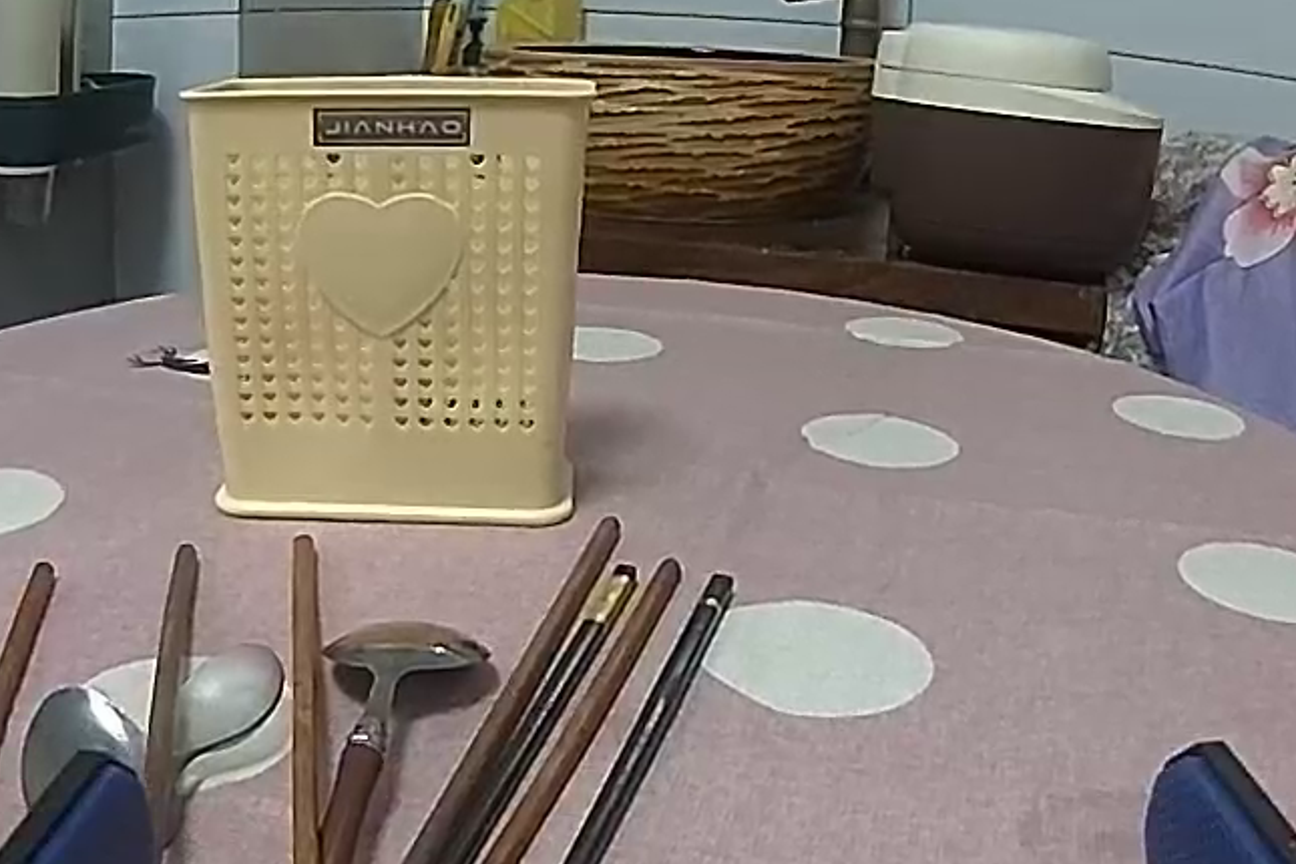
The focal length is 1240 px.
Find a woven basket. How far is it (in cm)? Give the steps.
Location: (694, 137)
Edges: (679, 217), (684, 53)
Size in the image = √((684 - 679)² + (217 - 53)²) = 164 px
True size ≈ 13.8 cm
Distance = focal length · true size / size in the image = 1240 · 13.8 / 164 = 104.3 cm
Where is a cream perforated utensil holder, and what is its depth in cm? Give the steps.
Location: (380, 228)
Edges: (204, 292), (574, 303)
Size in the image = √((574 - 204)² + (303 - 292)²) = 370 px
True size ≈ 12.9 cm
Distance = focal length · true size / size in the image = 1240 · 12.9 / 370 = 43.2 cm
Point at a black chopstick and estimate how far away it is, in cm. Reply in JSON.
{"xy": [716, 599], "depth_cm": 37.7}
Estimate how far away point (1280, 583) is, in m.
0.407
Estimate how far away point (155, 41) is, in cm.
111.3
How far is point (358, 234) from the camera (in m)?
0.402
